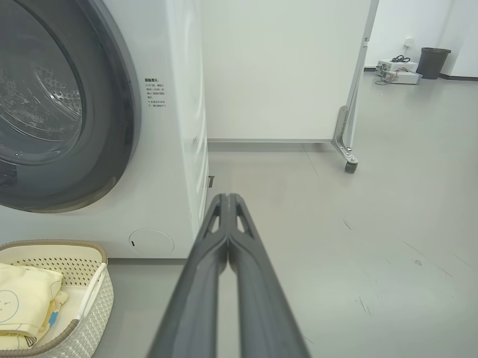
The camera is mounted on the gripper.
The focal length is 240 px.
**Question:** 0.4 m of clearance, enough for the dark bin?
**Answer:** yep

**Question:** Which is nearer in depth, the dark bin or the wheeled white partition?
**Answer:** the wheeled white partition

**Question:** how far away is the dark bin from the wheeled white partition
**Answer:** 2.37 m

